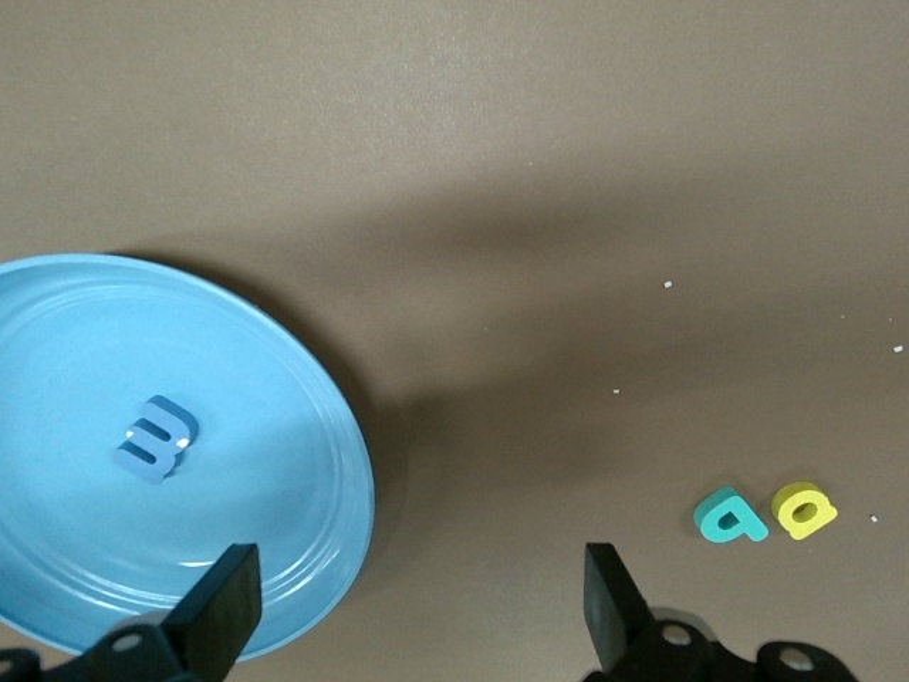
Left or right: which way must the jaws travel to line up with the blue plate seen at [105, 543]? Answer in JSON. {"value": "left"}
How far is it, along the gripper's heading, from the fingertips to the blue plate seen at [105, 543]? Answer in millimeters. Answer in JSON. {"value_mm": 88}
